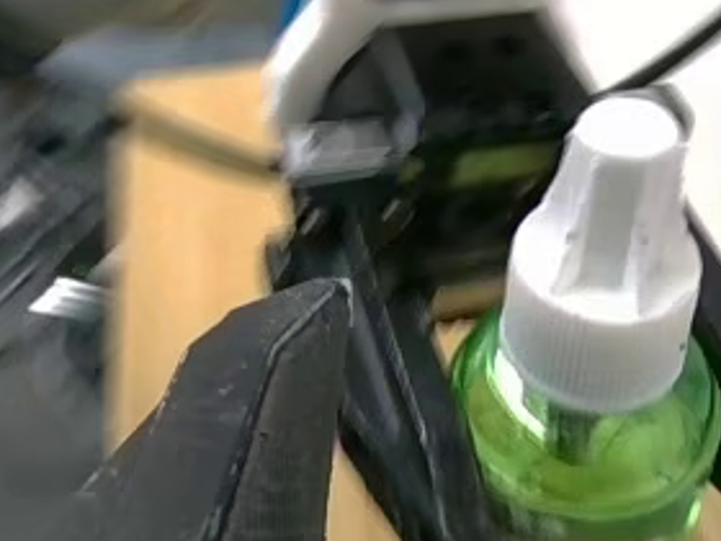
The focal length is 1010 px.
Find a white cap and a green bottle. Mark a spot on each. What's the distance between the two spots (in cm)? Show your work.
White cap: pixel (606, 261), depth ≈ 12.6 cm
Green bottle: pixel (585, 385), depth ≈ 13.3 cm
Offset across the image ≈ 1.7 cm
Depth offset = 13.3 - 12.6 = 0.7 cm
Distance = sqrt(offset across the image^2 + depth offset^2) = sqrt(1.7^2 + 0.7^2) = 1.8 cm
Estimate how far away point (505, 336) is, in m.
0.143
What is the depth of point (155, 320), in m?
0.524
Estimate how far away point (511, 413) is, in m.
0.143
